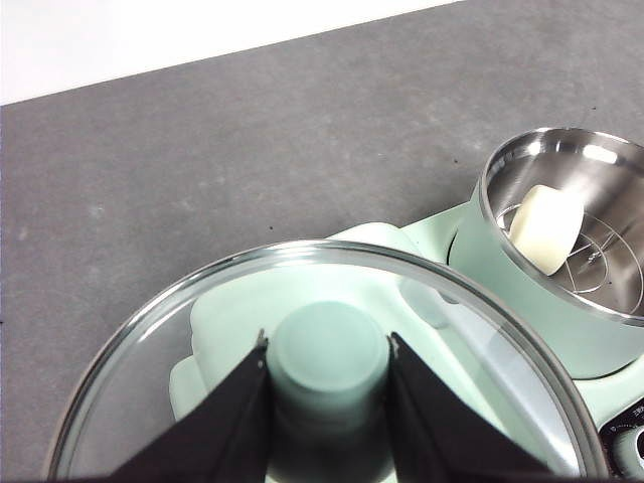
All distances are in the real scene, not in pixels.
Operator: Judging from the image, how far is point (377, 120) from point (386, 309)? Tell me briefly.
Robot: 0.392 m
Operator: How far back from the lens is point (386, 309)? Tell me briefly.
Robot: Estimated at 0.190 m.
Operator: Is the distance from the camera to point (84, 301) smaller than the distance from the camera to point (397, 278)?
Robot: No.
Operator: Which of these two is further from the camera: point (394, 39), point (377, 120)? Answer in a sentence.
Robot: Point (394, 39), it's more distant.
